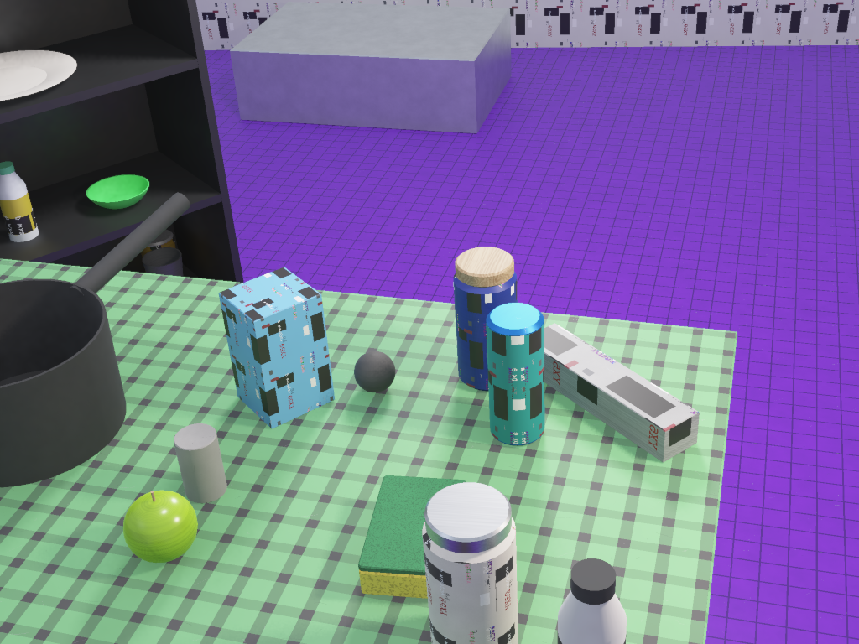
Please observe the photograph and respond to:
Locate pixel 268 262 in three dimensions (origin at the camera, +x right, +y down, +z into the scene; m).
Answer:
(-0.445, -0.163, 3.142)

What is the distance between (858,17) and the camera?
166.42 inches

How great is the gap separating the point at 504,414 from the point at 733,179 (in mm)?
2525

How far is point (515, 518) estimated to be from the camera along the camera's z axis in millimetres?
1011

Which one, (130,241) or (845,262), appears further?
(845,262)

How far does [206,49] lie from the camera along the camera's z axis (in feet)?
15.307

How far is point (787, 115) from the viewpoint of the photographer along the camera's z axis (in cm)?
377.6

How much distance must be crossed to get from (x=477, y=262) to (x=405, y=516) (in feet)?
0.903

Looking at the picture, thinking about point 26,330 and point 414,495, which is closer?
point 414,495

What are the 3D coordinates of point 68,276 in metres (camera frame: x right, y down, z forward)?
(-0.452, -0.057, 1.427)

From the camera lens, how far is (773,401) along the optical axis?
8.170 ft

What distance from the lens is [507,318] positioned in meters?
1.039

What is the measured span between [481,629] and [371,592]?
134 mm

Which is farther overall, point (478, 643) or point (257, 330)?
point (257, 330)

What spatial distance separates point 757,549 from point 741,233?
1.232m

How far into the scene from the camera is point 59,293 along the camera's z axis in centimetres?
119.1

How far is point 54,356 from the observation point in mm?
1238
